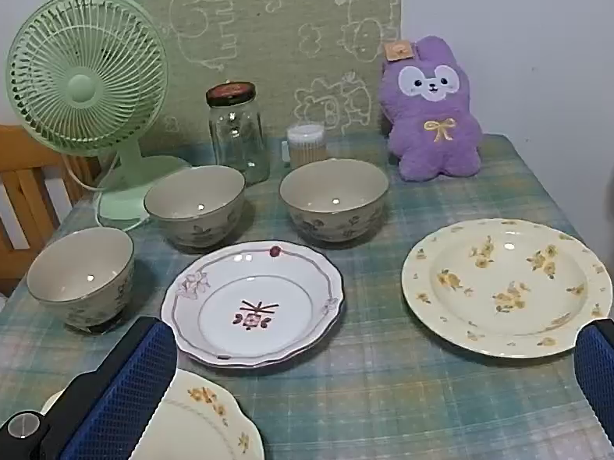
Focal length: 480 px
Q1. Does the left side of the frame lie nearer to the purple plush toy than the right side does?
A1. no

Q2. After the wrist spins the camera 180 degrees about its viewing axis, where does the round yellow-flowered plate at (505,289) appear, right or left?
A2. left

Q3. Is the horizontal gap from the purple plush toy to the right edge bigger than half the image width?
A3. no

